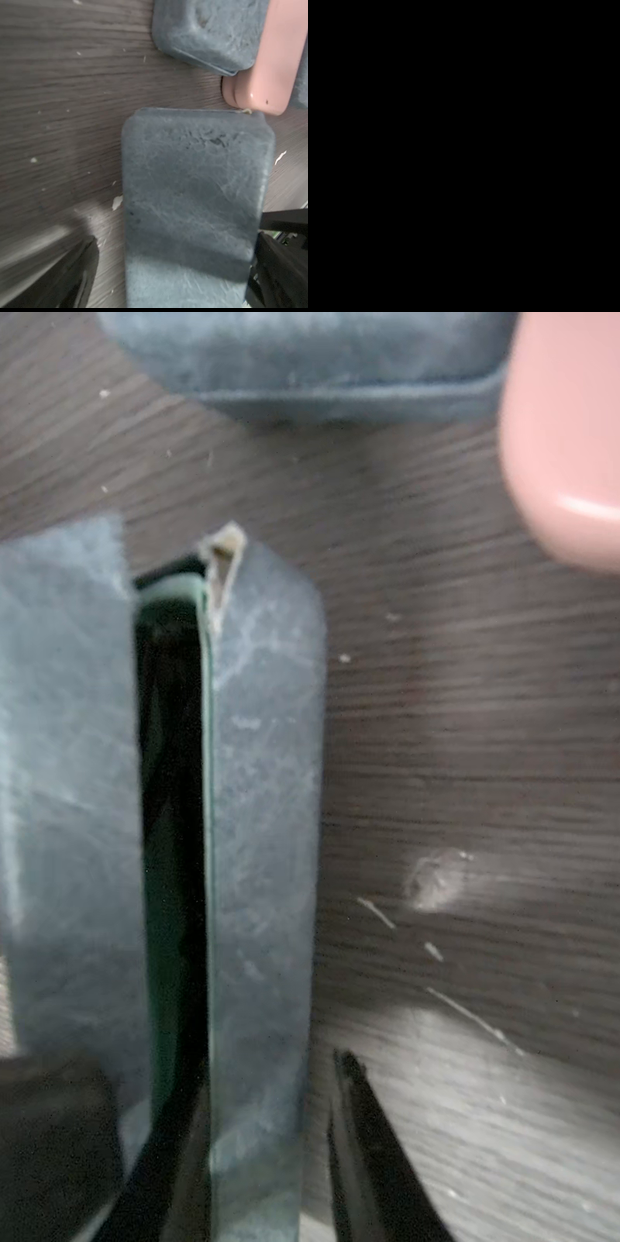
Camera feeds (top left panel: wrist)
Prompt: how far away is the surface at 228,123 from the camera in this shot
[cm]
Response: 6.4 cm

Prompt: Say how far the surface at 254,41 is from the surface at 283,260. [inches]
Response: 4.4 in

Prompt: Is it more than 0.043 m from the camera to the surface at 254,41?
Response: Yes

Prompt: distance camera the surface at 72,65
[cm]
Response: 8.2 cm

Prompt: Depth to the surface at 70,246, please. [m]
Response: 0.104 m

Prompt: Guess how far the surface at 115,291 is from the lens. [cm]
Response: 13.0 cm

